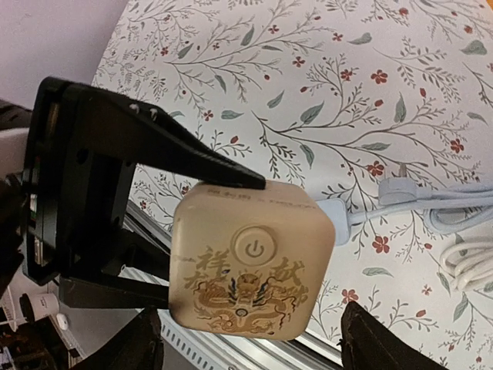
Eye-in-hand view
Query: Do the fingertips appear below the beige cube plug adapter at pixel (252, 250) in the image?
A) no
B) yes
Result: B)
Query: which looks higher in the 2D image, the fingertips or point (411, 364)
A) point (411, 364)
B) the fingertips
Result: B)
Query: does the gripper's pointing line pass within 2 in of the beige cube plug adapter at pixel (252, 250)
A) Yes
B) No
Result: A)
